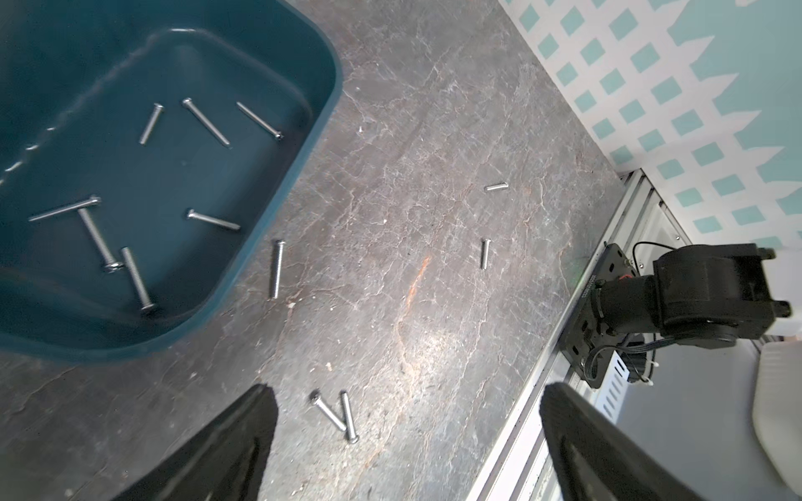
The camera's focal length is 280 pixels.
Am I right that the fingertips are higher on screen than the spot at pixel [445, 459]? yep
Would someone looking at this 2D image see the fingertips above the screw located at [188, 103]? nope
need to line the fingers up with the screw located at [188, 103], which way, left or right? left
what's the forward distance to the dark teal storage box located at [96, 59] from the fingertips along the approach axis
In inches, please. 6.5 inches
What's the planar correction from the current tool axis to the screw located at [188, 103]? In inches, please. 6.7 inches to the left, then 3.2 inches up
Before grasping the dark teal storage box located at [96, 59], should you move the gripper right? nope
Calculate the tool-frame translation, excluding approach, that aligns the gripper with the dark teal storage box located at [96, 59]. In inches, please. 8.4 inches to the left, then 4.2 inches up
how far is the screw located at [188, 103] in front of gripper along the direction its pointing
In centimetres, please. 18.0 centimetres
